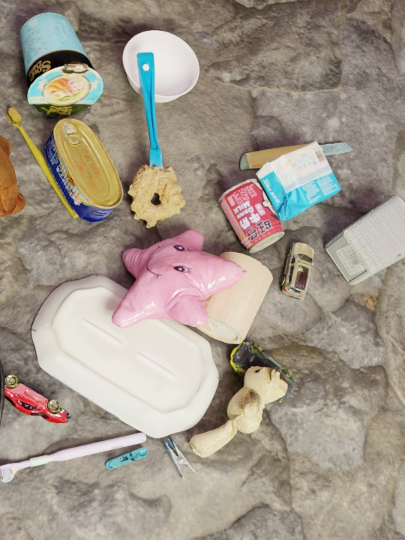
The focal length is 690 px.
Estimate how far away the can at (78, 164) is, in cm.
97.7
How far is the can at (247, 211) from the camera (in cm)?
102.5
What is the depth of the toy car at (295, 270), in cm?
103.7
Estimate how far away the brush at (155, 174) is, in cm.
99.9
